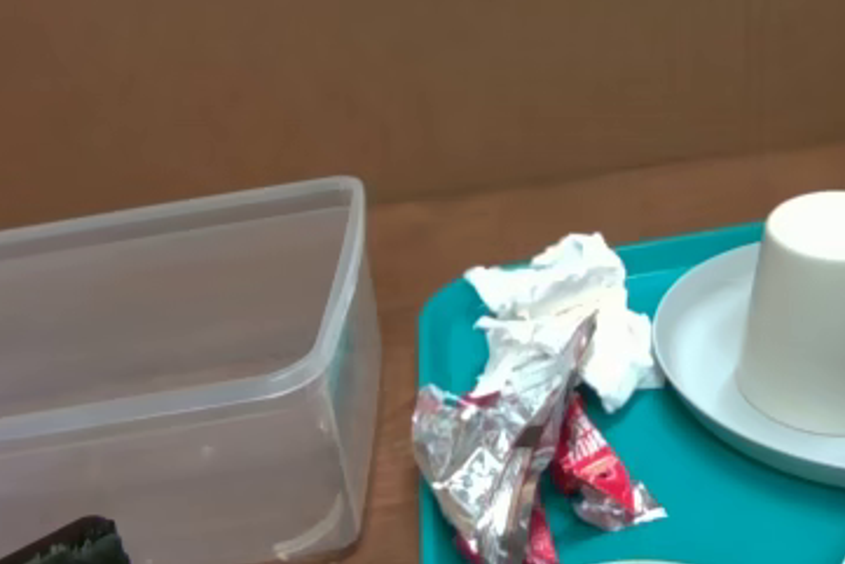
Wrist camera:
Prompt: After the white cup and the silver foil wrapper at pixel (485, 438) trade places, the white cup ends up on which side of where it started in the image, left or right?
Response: left

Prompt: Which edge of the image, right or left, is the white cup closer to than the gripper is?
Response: right

